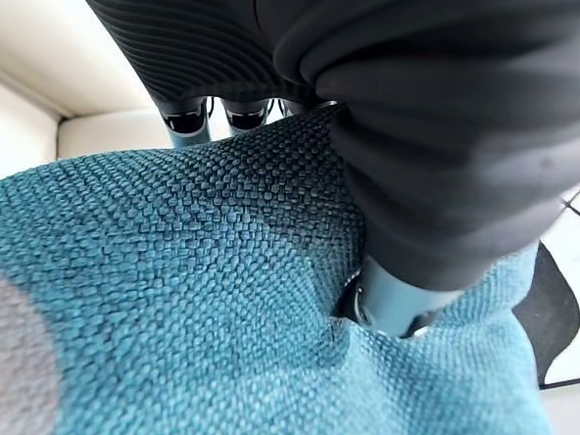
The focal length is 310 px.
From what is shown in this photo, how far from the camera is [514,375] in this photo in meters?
0.094

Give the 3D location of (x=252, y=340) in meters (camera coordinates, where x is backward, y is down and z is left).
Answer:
(-0.073, 0.030, 0.009)

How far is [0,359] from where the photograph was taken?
59 mm

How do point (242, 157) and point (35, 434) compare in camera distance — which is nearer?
point (35, 434)

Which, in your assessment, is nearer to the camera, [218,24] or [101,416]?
[101,416]

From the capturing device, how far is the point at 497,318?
10.2cm

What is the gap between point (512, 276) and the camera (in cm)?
9.5

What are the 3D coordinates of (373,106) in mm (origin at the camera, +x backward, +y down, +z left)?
(-60, -21, -16)

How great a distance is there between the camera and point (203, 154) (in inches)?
3.34

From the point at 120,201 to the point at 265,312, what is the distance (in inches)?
1.76

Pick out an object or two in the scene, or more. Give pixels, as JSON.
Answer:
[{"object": "teal cloth", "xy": [170, 307]}]

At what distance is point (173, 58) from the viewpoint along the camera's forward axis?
0.312ft

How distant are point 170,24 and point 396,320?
9.9cm

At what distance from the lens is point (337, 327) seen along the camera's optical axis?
8.2 centimetres

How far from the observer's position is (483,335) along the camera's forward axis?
101 mm

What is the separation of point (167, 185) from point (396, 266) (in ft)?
0.199
